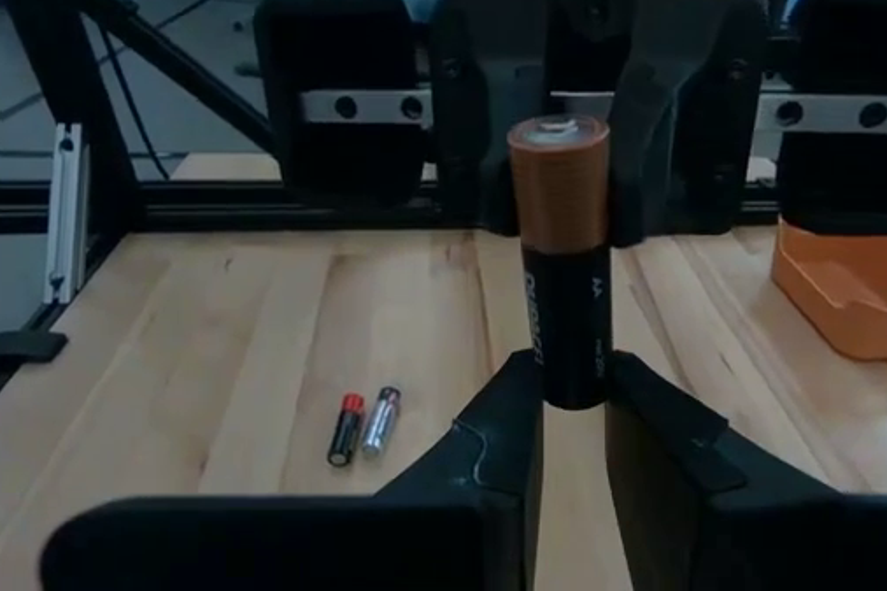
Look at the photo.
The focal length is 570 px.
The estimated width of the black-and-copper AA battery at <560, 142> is 14 mm.
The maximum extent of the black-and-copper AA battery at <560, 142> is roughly 49 mm.
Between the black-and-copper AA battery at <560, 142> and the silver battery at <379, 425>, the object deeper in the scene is the silver battery.
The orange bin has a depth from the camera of 527 mm.
